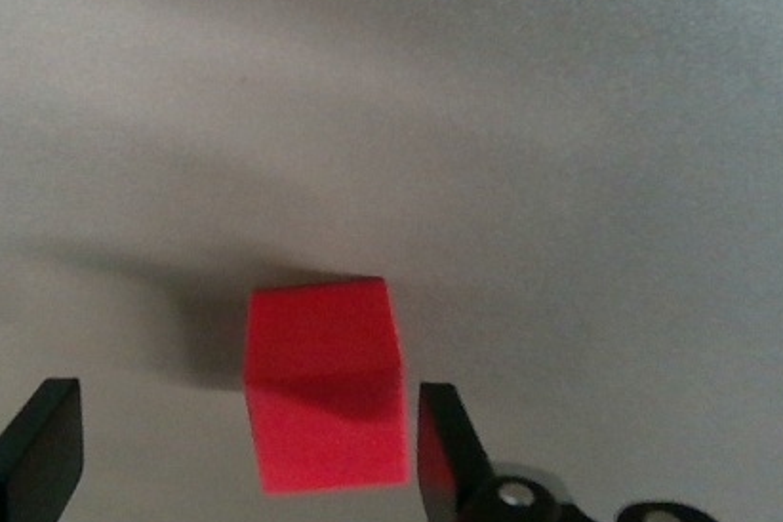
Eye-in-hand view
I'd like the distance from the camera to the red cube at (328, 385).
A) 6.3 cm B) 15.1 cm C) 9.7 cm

B)

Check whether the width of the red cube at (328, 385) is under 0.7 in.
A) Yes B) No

B)

